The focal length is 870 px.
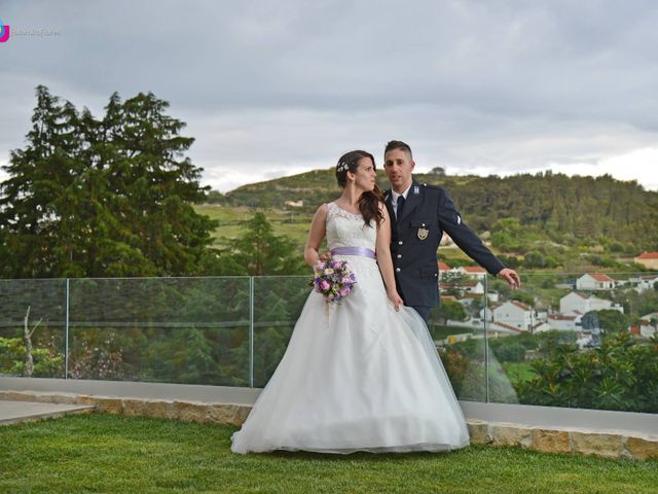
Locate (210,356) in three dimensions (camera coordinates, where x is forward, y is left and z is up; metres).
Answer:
(7.15, 0.98, -0.90)

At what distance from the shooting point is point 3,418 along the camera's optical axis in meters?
6.48

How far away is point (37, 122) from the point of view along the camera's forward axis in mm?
37219

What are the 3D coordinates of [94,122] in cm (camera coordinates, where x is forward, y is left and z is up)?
(3766, 1021, 539)

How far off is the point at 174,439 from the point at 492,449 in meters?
2.11

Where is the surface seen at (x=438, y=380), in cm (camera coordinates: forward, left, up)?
(504, -64, -78)

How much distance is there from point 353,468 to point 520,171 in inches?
1765

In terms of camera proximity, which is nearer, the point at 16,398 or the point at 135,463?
the point at 135,463

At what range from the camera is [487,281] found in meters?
5.75

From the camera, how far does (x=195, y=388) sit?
709 cm

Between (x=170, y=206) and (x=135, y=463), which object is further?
(x=170, y=206)

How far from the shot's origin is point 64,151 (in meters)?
35.8

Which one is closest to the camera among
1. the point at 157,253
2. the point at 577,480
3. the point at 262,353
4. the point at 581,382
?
the point at 577,480

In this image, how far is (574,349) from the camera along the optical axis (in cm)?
551

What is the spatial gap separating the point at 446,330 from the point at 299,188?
151 feet

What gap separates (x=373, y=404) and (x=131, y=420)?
8.60 feet

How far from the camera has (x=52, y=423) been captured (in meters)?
6.47

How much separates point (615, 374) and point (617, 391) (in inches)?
4.3

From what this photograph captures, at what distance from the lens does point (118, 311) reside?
7684 millimetres

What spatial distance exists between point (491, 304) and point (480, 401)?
2.19ft

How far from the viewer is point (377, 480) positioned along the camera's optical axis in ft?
14.3

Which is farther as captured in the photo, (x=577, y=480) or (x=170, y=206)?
(x=170, y=206)

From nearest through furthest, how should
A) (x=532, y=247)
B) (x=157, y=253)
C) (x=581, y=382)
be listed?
(x=581, y=382), (x=157, y=253), (x=532, y=247)
